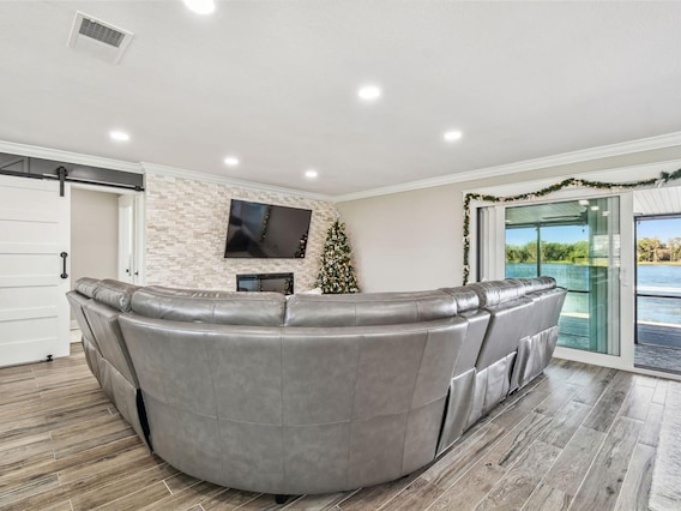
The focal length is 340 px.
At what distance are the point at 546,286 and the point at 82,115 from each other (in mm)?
4550

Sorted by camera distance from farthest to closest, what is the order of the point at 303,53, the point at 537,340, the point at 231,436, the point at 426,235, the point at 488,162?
the point at 426,235
the point at 488,162
the point at 537,340
the point at 303,53
the point at 231,436

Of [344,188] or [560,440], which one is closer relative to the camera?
[560,440]

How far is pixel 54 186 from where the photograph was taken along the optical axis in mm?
3936

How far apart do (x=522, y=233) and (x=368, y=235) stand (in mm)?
2607

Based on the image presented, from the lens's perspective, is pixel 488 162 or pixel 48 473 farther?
pixel 488 162

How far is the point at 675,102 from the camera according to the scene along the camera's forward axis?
9.30 feet

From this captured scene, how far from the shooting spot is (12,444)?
212 centimetres

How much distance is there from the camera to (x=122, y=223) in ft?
16.8

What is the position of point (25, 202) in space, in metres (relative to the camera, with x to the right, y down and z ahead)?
(-3.63, -0.62, 3.75)

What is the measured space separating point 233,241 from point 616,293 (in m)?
5.12

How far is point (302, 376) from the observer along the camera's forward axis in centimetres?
147

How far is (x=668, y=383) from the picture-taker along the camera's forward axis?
3485 mm

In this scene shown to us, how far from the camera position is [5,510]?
1.56 metres

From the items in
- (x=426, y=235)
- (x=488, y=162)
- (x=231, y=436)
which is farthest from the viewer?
(x=426, y=235)

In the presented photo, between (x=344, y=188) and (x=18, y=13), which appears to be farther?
(x=344, y=188)

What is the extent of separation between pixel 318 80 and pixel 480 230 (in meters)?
3.57

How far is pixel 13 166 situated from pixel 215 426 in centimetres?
418

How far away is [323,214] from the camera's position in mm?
6854

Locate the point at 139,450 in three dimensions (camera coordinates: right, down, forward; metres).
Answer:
(-1.28, 1.24, 2.09)

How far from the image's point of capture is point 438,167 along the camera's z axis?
188 inches

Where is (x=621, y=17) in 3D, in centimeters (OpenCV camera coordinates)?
(146, -124, 182)

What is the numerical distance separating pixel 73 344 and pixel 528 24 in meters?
6.03
